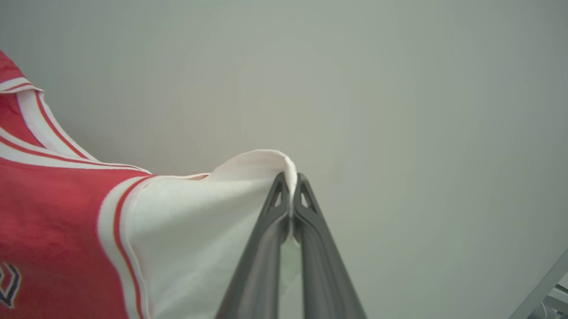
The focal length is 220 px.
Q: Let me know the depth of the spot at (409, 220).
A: 33.1cm
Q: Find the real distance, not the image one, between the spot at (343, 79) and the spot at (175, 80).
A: 24.6cm
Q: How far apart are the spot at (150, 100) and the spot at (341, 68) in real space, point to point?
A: 29.1cm
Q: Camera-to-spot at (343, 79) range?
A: 30.2cm
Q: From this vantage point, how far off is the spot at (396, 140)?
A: 31.3cm
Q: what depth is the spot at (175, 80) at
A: 32.2cm
